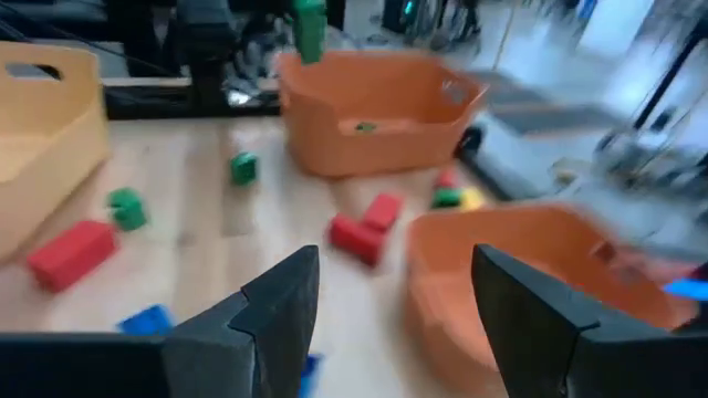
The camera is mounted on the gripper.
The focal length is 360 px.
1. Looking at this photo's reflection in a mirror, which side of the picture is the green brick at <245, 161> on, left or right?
right
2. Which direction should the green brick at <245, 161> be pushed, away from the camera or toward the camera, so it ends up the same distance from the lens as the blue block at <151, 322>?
toward the camera
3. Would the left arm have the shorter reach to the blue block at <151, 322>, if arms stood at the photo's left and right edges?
yes
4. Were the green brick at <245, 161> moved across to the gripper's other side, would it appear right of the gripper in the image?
yes
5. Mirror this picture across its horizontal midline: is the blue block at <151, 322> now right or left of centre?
left
